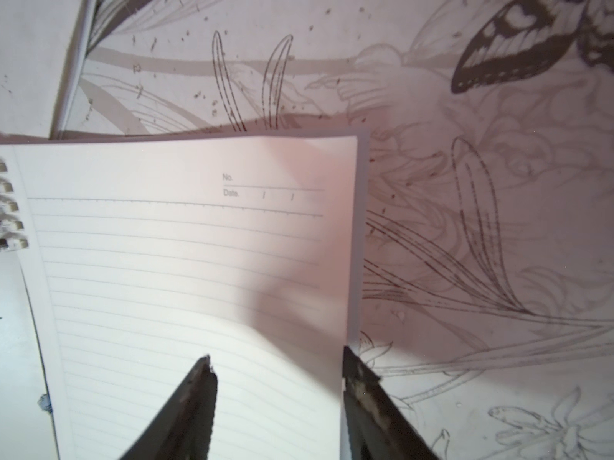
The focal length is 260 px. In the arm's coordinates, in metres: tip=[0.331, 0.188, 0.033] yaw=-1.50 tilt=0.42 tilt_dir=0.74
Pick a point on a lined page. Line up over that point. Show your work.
Lined page: at (187, 256)
Where the gripper would land: (292, 338)
Offset right in the picture ≈ -0.049 m
Offset up in the picture ≈ 0.034 m
Picture right, in the arm's axes = (cos(yaw), sin(yaw)) = (cos(-1.50), sin(-1.50)) = (0.071, -0.997)
Picture up, in the arm's axes = (-sin(yaw), cos(yaw)) = (0.997, 0.071)
Move = offset right × picture right + offset up × picture up = -0.049 × (0.071, -0.997) + 0.034 × (0.997, 0.071) = (0.030, 0.051) m
Target = tip + move = (0.331, 0.188) + (0.030, 0.051) = (0.361, 0.239) m
Length of the move = √(0.030² + 0.051²) = 0.059 m
Lined up before moving (within 0.02 m)? 0.059 ≥ 0.02, so no
